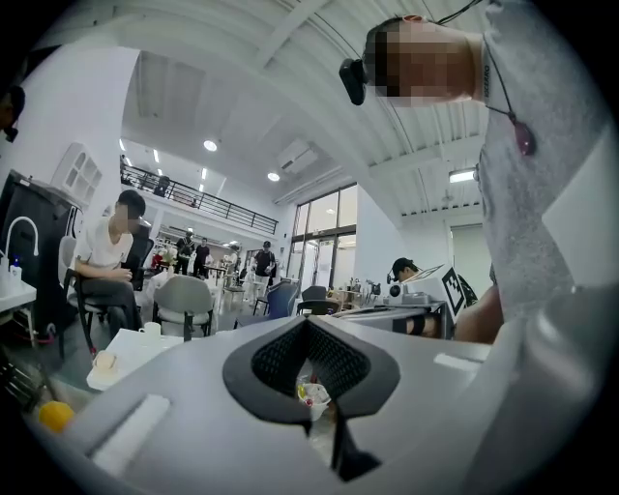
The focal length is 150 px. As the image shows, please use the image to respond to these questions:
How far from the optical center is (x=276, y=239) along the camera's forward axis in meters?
7.150

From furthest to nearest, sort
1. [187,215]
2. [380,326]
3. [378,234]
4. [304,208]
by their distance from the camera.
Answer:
[304,208] > [187,215] > [378,234] > [380,326]

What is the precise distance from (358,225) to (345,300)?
2106 mm

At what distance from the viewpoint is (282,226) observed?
7.171 metres

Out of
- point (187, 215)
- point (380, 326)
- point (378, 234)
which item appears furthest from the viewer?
point (187, 215)

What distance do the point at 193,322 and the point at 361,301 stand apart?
2.879m

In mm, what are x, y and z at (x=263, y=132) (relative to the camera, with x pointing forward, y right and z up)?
(4286, -1466, 3968)

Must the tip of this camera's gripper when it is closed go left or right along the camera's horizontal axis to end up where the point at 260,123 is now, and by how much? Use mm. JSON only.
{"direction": "left", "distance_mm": 1487}

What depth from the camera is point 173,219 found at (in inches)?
184.48

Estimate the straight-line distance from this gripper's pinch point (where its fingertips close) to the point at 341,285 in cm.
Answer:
453.1

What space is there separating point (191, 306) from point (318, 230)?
506.7 cm

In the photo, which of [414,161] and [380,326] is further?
[414,161]

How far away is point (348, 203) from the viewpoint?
191.60 inches

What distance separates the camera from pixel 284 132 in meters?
4.212

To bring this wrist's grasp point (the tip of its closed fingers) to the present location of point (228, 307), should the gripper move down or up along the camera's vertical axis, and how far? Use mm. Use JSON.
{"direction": "down", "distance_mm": 1307}

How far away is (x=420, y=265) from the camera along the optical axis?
270.8 cm

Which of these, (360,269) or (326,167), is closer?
(360,269)

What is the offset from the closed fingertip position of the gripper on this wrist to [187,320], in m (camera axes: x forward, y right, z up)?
(0.416, -0.558, -0.296)

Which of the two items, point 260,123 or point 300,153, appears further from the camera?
point 300,153

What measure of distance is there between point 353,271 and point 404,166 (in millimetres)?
2869

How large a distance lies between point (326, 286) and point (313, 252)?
142.0cm

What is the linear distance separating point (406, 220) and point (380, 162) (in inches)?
78.80

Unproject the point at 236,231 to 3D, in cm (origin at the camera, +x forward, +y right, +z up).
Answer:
(596.0, -297.3, 61.0)

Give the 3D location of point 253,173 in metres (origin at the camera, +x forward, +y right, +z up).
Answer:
(6.328, -2.443, 3.433)

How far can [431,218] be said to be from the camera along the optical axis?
8.829ft

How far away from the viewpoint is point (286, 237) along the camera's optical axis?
22.304 ft

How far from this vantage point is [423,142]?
1.267 meters
